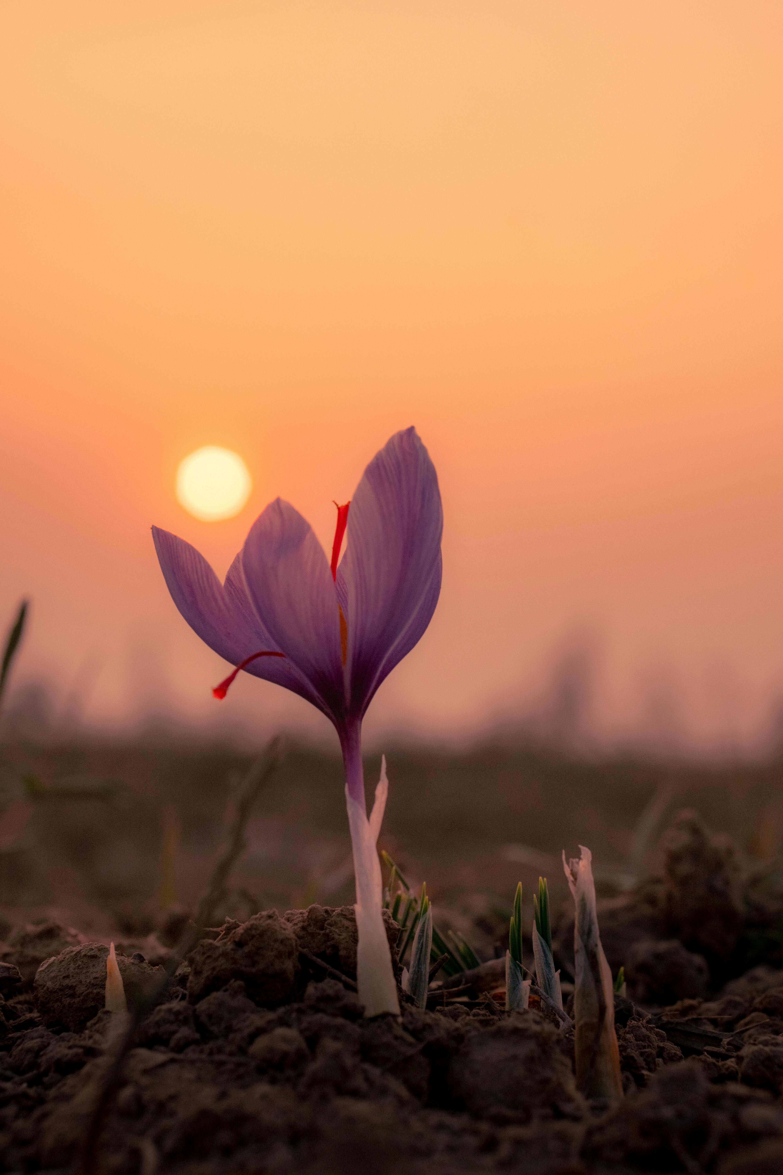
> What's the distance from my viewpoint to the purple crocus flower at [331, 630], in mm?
Approximately 217 mm.
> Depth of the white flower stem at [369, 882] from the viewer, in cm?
I'd say 21.3 cm.
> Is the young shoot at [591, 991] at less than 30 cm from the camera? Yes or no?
Yes
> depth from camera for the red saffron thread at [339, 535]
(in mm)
Around 227 mm.
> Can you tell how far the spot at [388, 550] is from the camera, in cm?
The spot at [388, 550] sits about 21.6 cm away.
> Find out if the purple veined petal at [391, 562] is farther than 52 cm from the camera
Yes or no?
No
